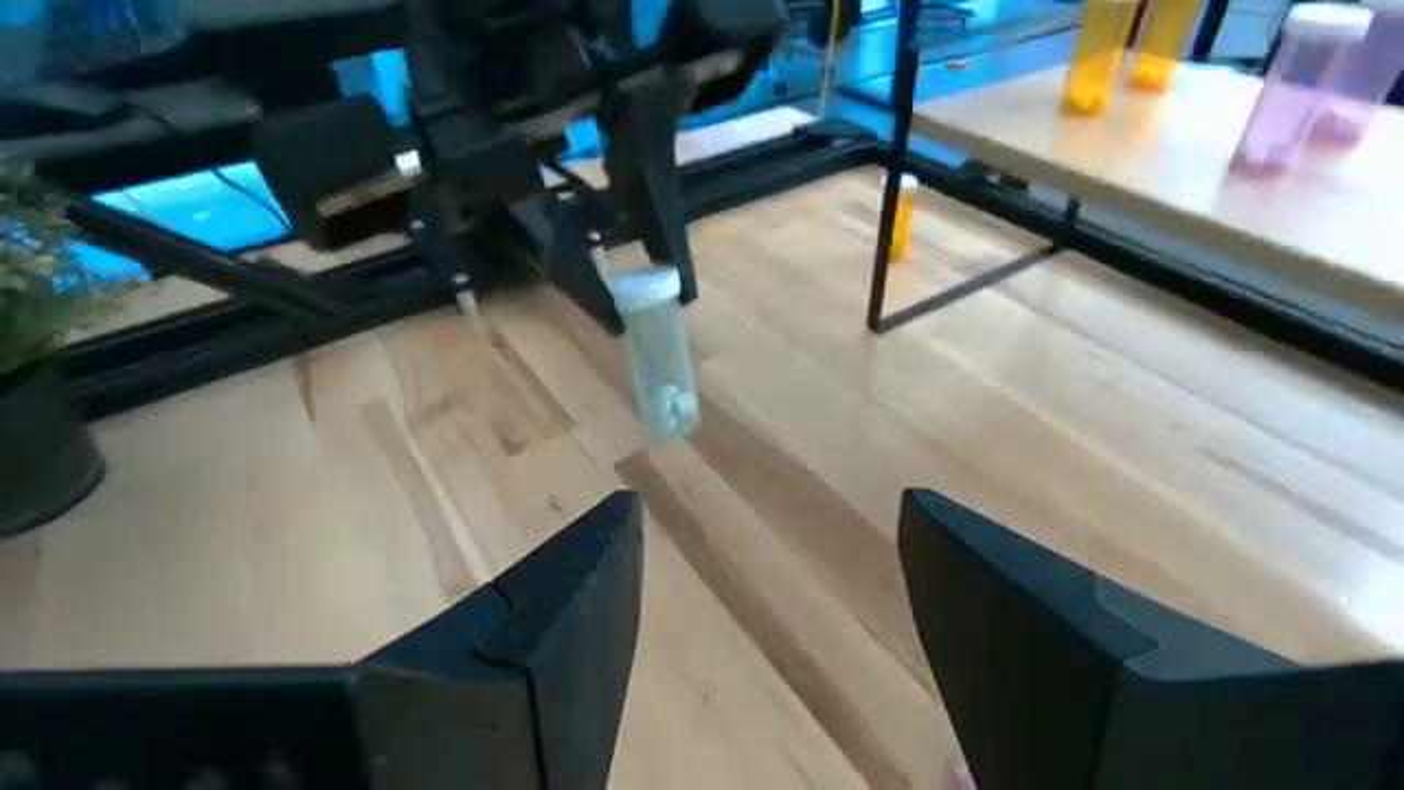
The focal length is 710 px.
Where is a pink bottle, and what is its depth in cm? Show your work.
Pixel: (1304, 62)
Opposite edges: (1269, 73), (1323, 100)
Size in pixels = √((1323 − 1269)² + (100 − 73)²) = 60 px
True size ≈ 2.4 cm
Depth = focal length × true size / size in pixels = 710 × 2.4 / 60 = 28.4 cm
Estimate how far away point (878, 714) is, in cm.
28.3
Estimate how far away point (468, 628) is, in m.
0.06
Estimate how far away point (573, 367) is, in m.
0.47
